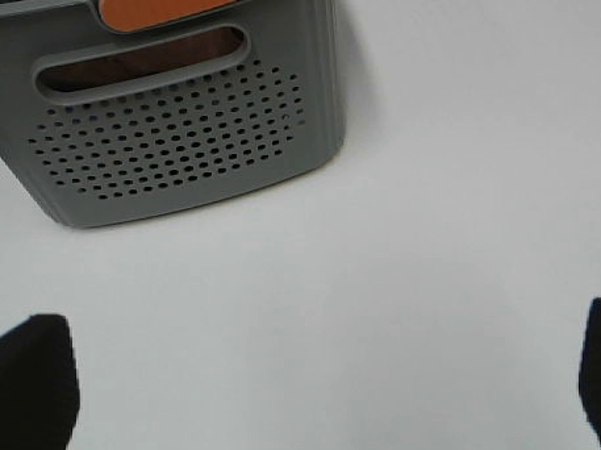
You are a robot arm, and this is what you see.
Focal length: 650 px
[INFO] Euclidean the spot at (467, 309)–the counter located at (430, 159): 128 mm
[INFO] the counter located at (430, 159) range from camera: 480 mm
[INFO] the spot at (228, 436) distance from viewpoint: 375 mm
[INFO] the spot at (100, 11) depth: 324 mm
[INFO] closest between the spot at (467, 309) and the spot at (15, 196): the spot at (467, 309)
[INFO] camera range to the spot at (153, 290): 443 mm
